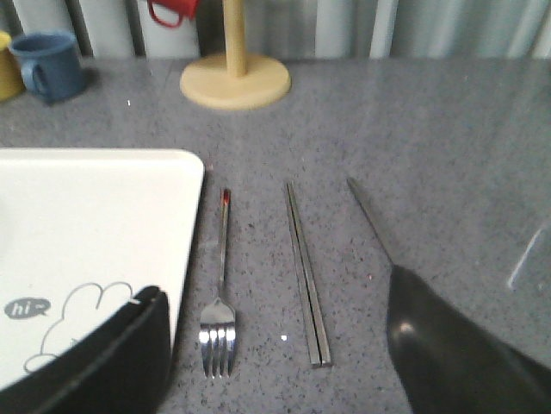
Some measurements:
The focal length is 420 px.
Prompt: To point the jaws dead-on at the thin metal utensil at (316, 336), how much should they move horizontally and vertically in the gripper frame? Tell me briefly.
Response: It needs 0.026m right and 0.126m down.

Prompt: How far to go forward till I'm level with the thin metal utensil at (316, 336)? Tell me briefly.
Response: About 0.148m.

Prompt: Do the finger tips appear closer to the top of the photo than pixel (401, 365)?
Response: Yes.

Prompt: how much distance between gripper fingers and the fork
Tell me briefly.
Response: The fork is 0.194m away.

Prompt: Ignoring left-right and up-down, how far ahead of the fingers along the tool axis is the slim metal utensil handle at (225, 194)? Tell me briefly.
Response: 0.282m in the pointing direction.

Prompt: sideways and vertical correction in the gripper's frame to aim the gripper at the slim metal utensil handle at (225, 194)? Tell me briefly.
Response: Move 0.051m left and 0.069m down.

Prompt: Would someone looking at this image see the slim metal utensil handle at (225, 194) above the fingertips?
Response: Yes.

